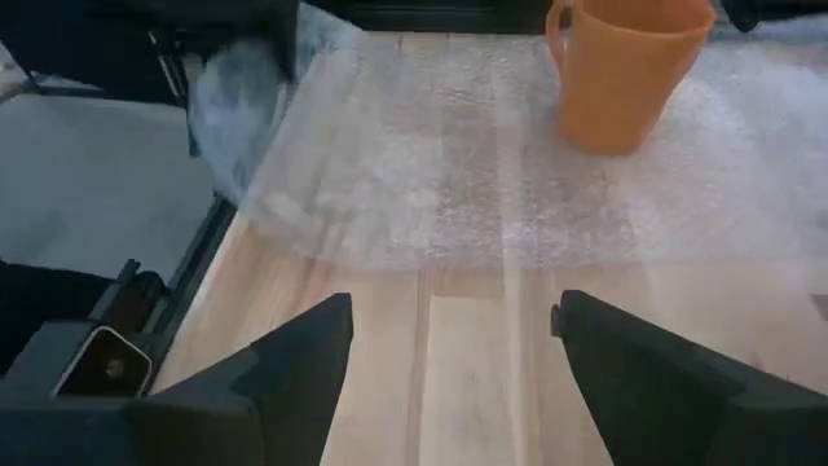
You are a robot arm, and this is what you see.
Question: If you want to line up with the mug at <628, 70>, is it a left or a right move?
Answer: Right

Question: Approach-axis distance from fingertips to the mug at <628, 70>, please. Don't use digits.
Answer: Twenty-one centimetres

